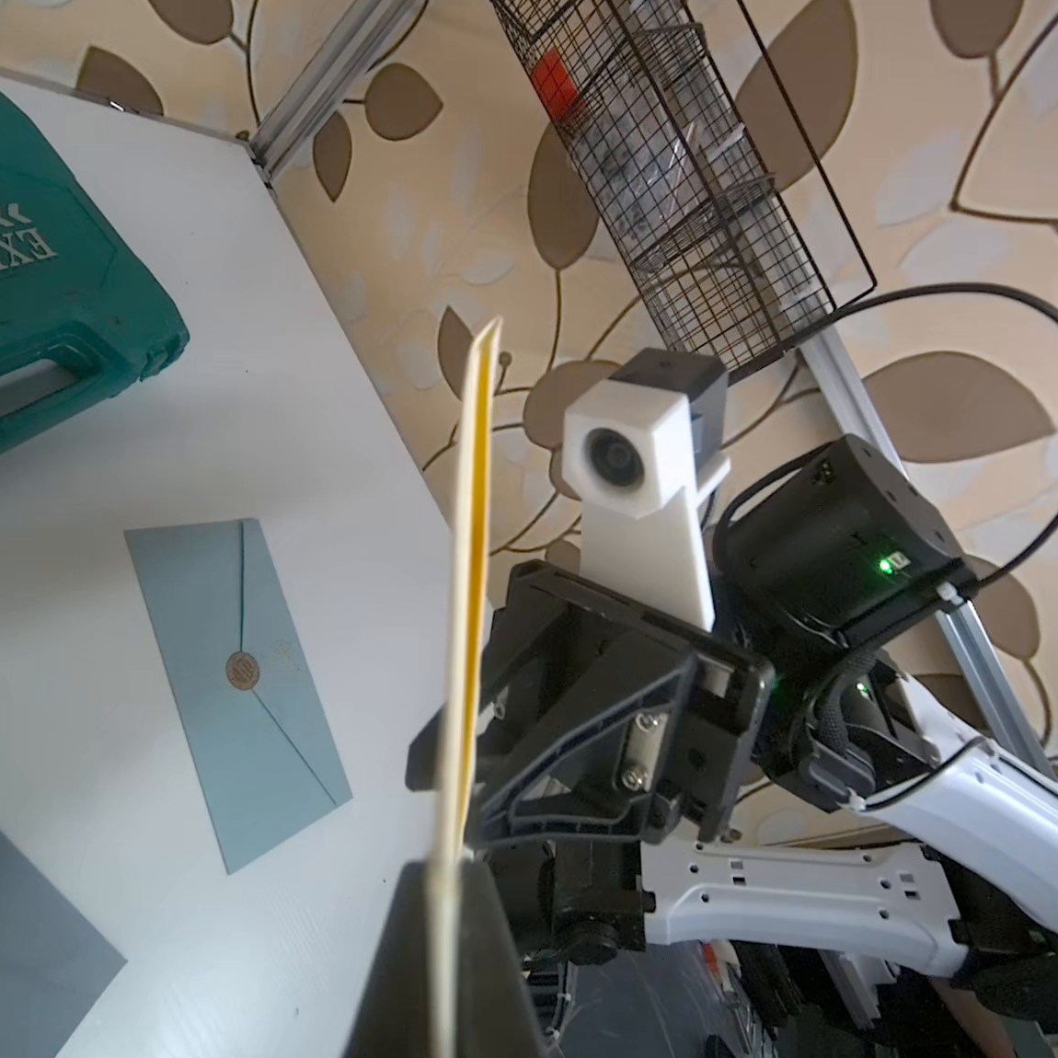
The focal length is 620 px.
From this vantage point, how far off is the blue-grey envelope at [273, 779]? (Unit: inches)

The blue-grey envelope at [273, 779] sits about 16.8 in away.

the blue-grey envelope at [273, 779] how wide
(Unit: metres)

Best guess: 0.101 m.

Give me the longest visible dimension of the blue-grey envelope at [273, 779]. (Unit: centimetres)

I'd guess 21.7 cm.

